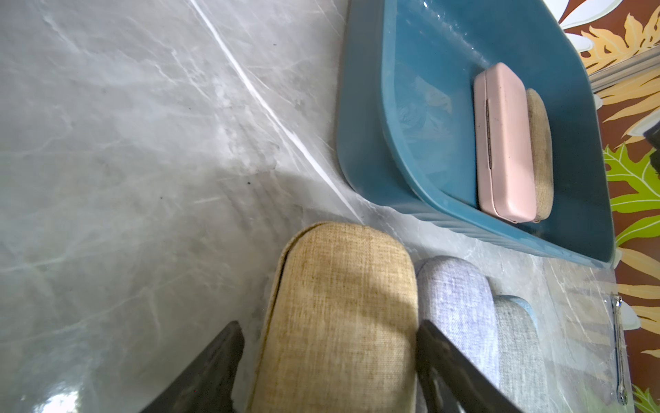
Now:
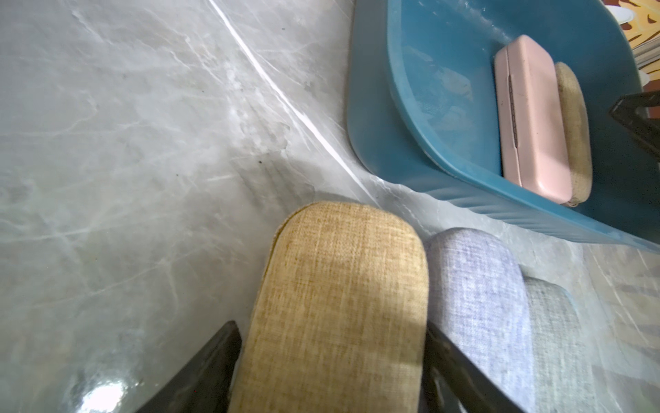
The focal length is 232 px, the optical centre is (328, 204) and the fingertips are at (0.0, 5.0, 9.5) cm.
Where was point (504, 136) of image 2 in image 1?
[479, 157]
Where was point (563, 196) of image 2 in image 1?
[529, 215]
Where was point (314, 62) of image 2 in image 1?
[304, 80]
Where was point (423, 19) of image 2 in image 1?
[411, 38]
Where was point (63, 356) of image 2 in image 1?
[33, 397]
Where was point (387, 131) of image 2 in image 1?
[375, 160]
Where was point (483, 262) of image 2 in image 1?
[465, 292]
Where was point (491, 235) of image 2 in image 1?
[470, 264]
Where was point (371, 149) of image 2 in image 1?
[358, 172]
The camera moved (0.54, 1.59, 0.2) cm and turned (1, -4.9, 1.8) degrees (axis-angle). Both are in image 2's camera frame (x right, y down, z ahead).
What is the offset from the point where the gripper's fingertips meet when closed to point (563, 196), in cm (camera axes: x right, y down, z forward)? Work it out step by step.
Same point in image 1: (529, 215)
Lens distortion: small, but non-square pixels can throw off triangulation
Depth ≈ 22.5 cm
Right of the camera = (x - centre x) * depth / focal length = (563 - 328) * 22.5 / 232 = 22.8 cm
Down from the camera = (y - centre y) * depth / focal length = (196 - 204) * 22.5 / 232 = -0.8 cm
From the fingertips = (right, down, depth) - fingertips = (22.8, -0.8, 22.5) - (0.0, 5.0, 9.5) = (22.8, -5.8, 13.0) cm
Between the fingers? no
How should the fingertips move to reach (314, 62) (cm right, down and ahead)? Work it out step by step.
Same point in image 1: (304, 80)
Lens distortion: small
Corrected for the turn = (304, 80) rotated by (-1, 4.9, -1.8) degrees = (320, 86)
Disparity in y = 86 - 62 = 24 px
Pixels from centre = 86 - 204 = -118 px
Depth = (focal length * move down - pixels from centre * move ahead) / disparity = (232 * 1.59 - (-118) * 0.2) / 24 = (368.88 - (-23.6)) / 24 = 392.48 / 24 = 16.4 cm
Right of the camera ≈ -1.0 cm
Down from the camera ≈ -9.4 cm
From the fingertips = (right, down, depth) - fingertips = (-1.0, -9.4, 16.4) - (0.0, 5.0, 9.5) = (-1.0, -14.4, 6.9) cm
Between the fingers? no
